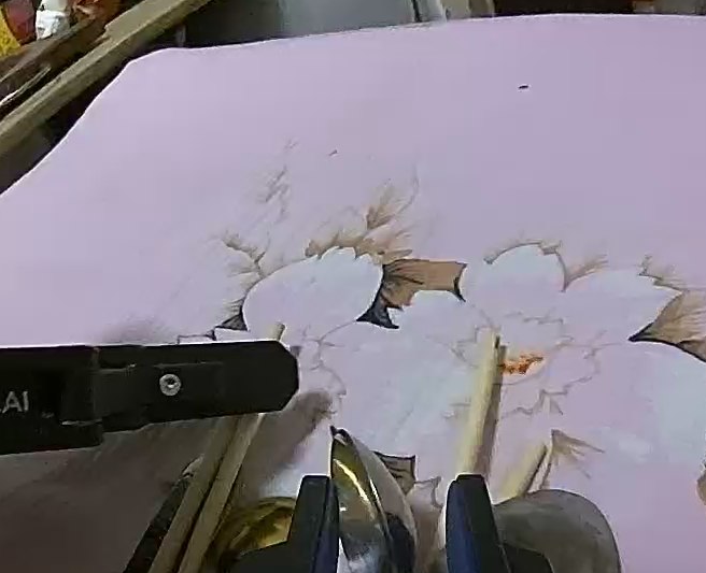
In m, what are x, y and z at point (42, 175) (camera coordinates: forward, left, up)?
(0.393, 0.201, 0.074)

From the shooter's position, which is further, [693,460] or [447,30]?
[447,30]

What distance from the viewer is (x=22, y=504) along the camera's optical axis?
0.620 ft

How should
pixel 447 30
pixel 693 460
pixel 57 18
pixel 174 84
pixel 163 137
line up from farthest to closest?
pixel 57 18, pixel 174 84, pixel 163 137, pixel 447 30, pixel 693 460

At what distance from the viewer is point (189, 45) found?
779mm

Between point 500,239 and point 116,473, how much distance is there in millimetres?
141

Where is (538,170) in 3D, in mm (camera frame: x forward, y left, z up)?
(228, -66, 42)

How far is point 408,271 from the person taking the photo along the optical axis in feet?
0.699

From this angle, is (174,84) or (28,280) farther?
(174,84)

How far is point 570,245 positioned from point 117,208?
0.225m

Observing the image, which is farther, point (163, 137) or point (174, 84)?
point (174, 84)

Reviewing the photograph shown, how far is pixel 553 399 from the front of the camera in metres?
0.157

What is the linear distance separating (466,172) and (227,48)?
247 mm

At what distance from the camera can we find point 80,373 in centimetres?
11.2

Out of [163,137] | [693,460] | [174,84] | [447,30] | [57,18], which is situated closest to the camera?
[693,460]

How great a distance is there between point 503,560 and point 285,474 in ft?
0.284

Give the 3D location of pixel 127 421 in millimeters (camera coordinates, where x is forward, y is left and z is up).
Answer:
(135, 49, -29)

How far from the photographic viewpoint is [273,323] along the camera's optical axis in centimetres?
21.6

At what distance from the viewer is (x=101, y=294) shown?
26.6cm

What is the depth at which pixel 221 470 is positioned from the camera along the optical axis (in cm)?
16.7

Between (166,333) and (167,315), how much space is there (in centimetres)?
1.0

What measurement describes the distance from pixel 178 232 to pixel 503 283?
0.496ft

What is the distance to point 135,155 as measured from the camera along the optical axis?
35.7 centimetres
